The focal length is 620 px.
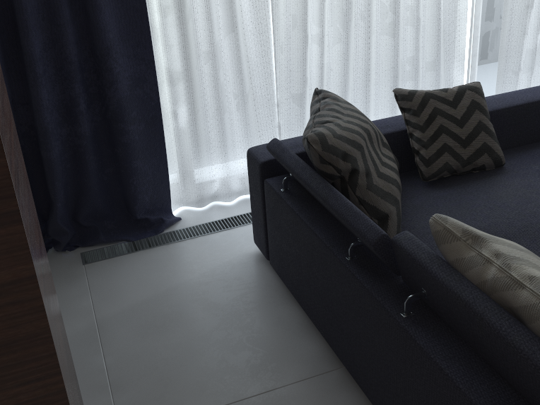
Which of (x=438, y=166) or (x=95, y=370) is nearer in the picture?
(x=95, y=370)

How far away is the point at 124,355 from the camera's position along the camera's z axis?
7.44 feet

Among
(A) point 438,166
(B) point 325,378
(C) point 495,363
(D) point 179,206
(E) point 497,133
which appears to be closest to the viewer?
(C) point 495,363

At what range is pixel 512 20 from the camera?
3405 millimetres

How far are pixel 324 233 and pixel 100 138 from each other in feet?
4.26

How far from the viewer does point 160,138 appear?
292 cm

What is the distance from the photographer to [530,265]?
4.72 feet

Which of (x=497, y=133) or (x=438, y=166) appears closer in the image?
(x=438, y=166)

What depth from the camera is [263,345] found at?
227 cm

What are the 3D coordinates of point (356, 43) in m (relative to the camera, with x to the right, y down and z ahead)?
(0.44, -0.81, 3.17)

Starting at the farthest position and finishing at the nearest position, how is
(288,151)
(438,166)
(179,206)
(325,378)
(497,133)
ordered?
(179,206) → (497,133) → (438,166) → (288,151) → (325,378)

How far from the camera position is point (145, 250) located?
2887mm

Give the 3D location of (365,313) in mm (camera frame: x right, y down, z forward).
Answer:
(274, 320, 1853)

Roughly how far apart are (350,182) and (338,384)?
66cm

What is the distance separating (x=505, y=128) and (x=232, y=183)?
1322mm

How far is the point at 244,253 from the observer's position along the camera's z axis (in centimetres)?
282

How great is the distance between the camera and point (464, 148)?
2.59 m

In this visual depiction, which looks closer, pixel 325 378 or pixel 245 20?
pixel 325 378

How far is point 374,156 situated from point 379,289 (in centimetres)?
59

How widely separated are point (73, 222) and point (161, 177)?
1.54 feet

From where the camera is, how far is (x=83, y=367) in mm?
2219

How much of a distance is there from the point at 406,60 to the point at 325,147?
1.51 metres

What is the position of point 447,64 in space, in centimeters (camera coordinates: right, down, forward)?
(97, -75, 342)
